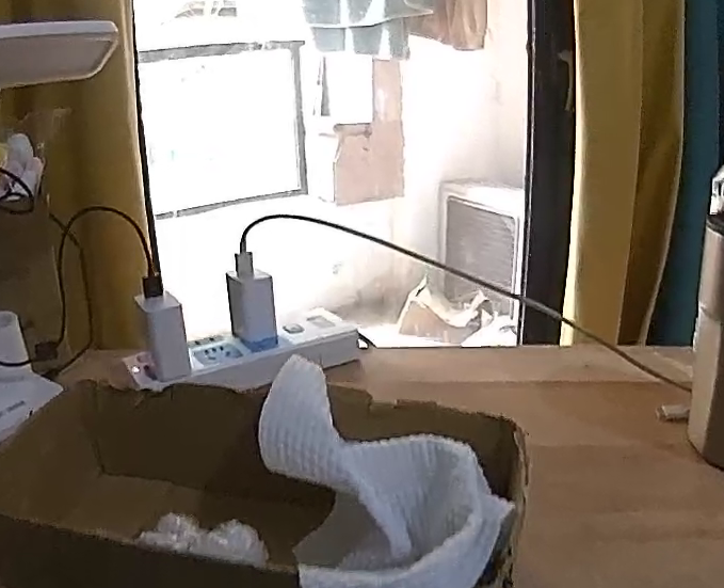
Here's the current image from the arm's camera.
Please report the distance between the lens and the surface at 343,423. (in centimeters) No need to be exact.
Depth: 34 cm.
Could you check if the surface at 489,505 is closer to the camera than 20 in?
Yes.
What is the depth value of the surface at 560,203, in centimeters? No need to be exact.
The surface at 560,203 sits about 132 cm away.
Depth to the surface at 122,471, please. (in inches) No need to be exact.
Somewhere near 15 in.
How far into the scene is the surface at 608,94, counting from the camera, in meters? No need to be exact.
Depth: 0.95 m.
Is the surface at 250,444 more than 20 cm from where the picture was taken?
Yes.
